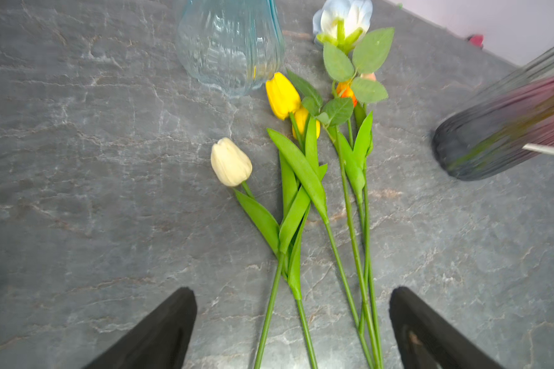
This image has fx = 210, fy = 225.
In order to align with the teal-blue vase seen at [208, 20], should the arm translate left or right? left
Robot, is the yellow tulip seen at [283, 96] under 11 cm from your finger tips? No
Gripper frame: the teal-blue vase seen at [208, 20]'s up/down offset from the tool axis, in cm? up by 12.1
Estimate how far from the lens the teal-blue vase seen at [208, 20] is. Answer in cm. 17.9
